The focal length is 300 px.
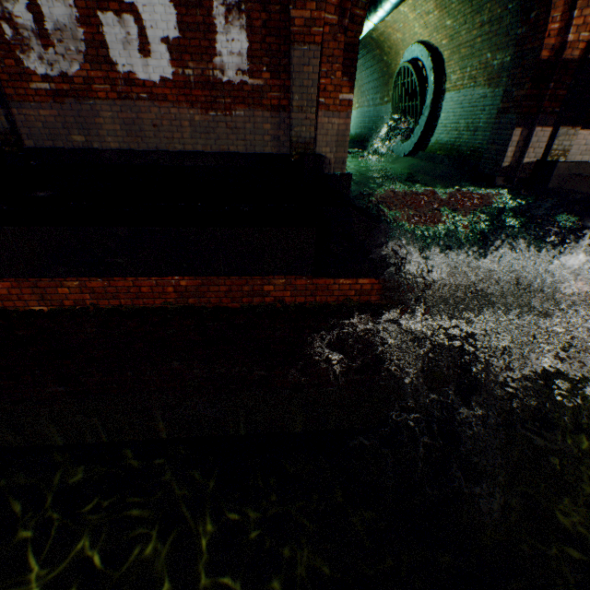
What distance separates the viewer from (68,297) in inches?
163

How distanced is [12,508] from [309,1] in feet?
31.2

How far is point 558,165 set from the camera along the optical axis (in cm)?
542

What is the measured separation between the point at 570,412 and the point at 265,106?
29.1 ft

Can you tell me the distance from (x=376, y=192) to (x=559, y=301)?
14.0 feet

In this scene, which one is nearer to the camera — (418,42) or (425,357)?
(425,357)

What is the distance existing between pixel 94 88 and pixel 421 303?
630cm

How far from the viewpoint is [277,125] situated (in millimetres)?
5258

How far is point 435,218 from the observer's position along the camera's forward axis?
17.6ft

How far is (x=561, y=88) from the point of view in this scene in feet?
17.2

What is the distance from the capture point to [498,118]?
6035 mm

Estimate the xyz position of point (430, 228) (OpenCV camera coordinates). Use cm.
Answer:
(234, -115, 509)

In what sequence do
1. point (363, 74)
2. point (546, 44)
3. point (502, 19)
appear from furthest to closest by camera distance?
1. point (363, 74)
2. point (502, 19)
3. point (546, 44)

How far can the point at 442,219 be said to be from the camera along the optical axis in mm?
5328

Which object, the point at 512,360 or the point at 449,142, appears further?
the point at 449,142

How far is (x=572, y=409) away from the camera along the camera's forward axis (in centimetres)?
643

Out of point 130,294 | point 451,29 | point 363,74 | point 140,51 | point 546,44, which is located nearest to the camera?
point 130,294

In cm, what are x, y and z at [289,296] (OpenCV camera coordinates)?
(-9, 2, 443)

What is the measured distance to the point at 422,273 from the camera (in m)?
4.31

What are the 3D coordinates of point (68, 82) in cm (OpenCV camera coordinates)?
(-362, -340, 472)

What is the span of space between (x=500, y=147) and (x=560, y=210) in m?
1.96

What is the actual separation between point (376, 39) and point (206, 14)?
34.7 ft

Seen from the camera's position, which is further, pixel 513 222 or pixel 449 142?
pixel 449 142
